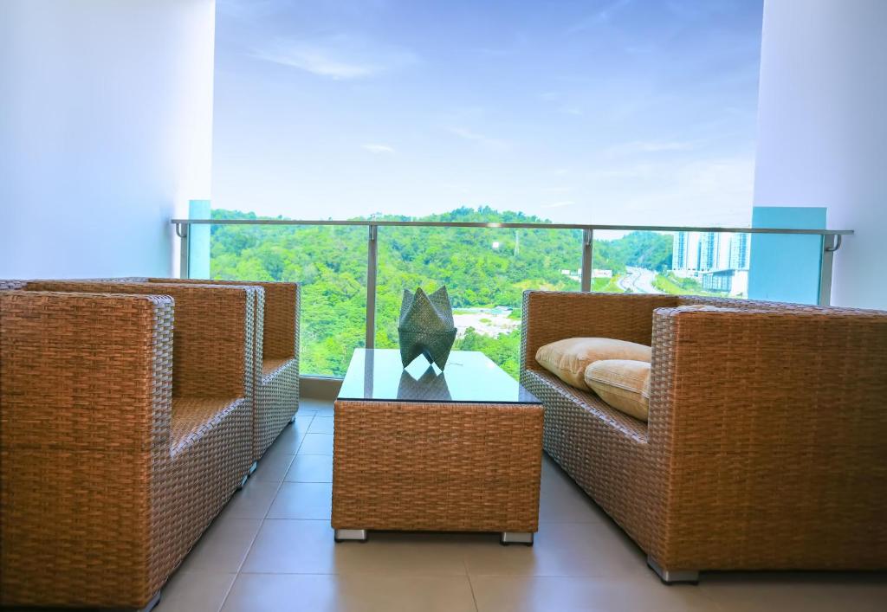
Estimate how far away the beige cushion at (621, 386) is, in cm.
230.5
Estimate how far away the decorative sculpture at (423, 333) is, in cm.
266.6
